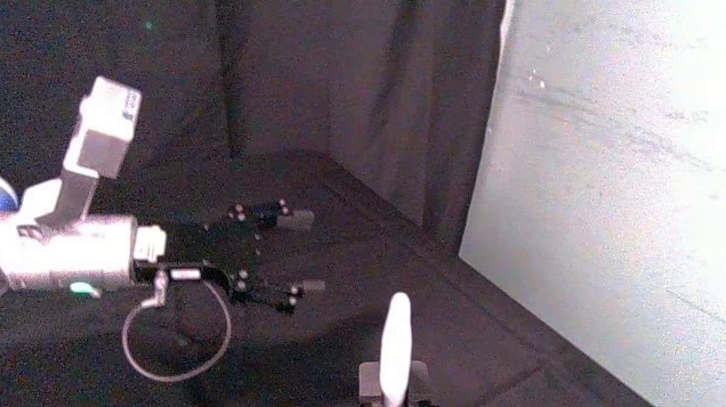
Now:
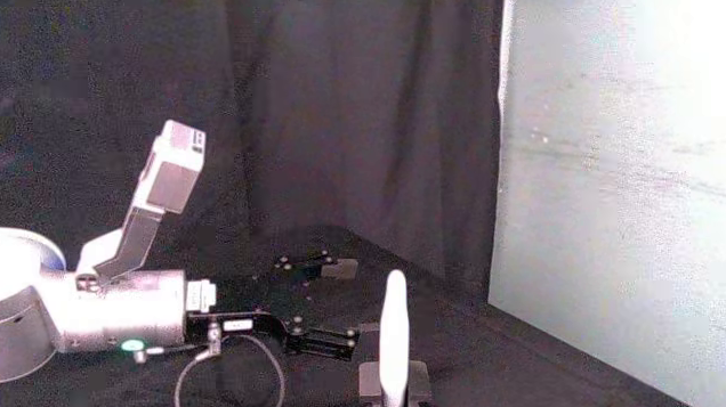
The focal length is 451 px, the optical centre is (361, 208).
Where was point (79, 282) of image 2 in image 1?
[20, 229]
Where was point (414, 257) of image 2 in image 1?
[395, 189]
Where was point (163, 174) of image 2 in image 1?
[90, 142]
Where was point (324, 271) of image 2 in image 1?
[280, 221]
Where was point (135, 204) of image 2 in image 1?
[65, 166]
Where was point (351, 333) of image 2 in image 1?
[294, 291]
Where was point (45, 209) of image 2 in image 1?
[13, 115]
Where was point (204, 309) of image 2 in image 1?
[152, 258]
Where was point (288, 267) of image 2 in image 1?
[241, 217]
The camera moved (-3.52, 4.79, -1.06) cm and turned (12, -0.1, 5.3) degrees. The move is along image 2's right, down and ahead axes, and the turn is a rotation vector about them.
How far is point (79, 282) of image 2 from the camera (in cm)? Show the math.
Same point in image 1: (20, 229)
Lens distortion: small
Without the rotation = (20, 229) rotated by (-12, 0.1, -5.3) degrees = (16, 359)
Parallax in y = 359 - 282 = 77 px
Pixels from centre = 359 - 208 = 151 px
Depth = (focal length * move down - pixels from centre * move ahead) / parallax = (451 * 4.79 - 151 * (-1.06)) / 77 = (2160.29 - (-160.06)) / 77 = 2320.35 / 77 = 30.1 cm
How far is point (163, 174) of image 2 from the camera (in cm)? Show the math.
Same point in image 1: (90, 142)
Lens distortion: small
Without the rotation = (90, 142) rotated by (-12, 0.1, -5.3) degrees = (91, 262)
Parallax in y = 262 - 174 = 88 px
Pixels from centre = 262 - 208 = 54 px
Depth = (focal length * move down - pixels from centre * move ahead) / parallax = (451 * 4.79 - 54 * (-1.06)) / 88 = (2160.29 - (-57.24)) / 88 = 2217.53 / 88 = 25.2 cm
